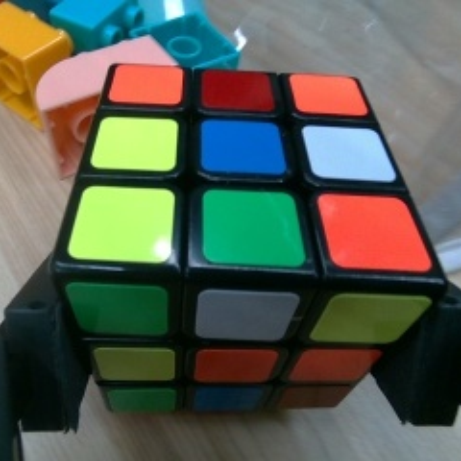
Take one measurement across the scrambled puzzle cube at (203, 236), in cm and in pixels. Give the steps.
Actual size: about 5.9 cm
Endpoints: (58, 239), (423, 233)
Size in pixels = sqrt((423 - 58)^2 + (239 - 233)^2) = 365 px
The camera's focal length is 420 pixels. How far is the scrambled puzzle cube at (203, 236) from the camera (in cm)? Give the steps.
Depth = focal length * actual size / size in pixels = 420 * 5.9 / 365 = 6.8 cm
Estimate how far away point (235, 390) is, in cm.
8.5
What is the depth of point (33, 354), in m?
0.066
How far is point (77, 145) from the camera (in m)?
0.141
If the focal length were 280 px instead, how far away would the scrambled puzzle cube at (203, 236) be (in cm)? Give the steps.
Depth = focal length * actual size / size in pixels = 280 * 5.9 / 365 = 4.5 cm
